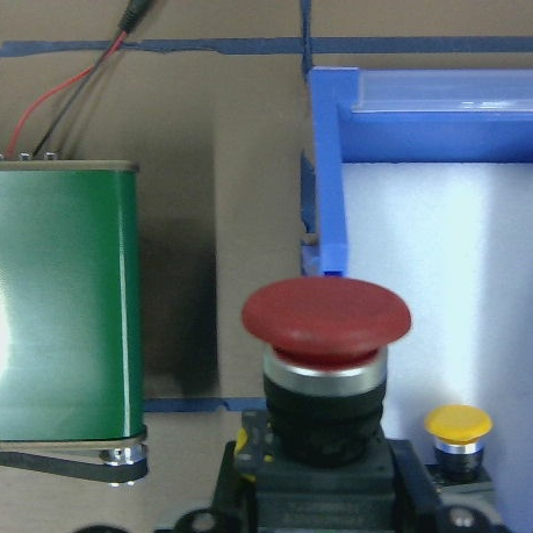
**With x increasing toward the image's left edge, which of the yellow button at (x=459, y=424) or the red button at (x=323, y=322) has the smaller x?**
the yellow button

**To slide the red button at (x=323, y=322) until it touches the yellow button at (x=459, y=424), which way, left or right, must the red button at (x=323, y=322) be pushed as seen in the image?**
right

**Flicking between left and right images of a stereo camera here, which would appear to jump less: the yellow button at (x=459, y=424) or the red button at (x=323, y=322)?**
the yellow button

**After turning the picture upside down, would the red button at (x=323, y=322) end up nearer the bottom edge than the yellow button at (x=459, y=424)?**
yes

